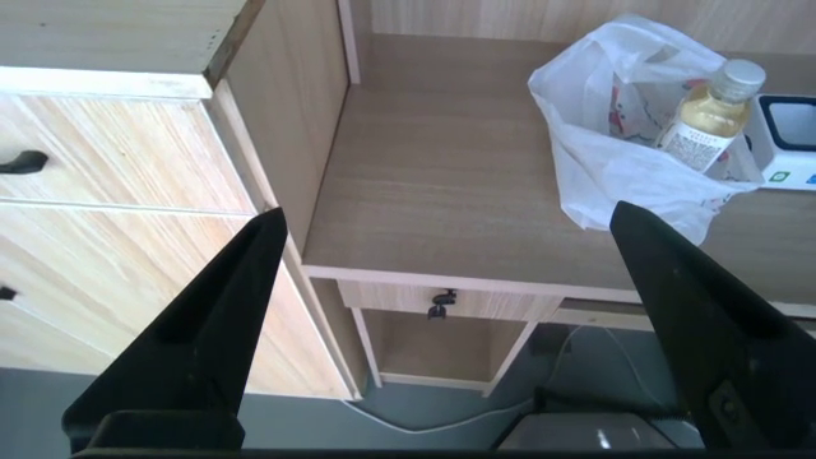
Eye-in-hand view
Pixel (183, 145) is 19.0 centimeters above the table.
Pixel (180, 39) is 25.1 centimeters above the table.
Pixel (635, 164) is 9.1 centimeters above the table.
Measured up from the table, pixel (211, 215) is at 10.3 centimeters.
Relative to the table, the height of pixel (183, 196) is 12.7 centimeters.
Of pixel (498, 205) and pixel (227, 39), pixel (227, 39) is higher.
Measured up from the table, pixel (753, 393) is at 33.2 centimeters.
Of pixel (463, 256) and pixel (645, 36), pixel (645, 36) is higher.
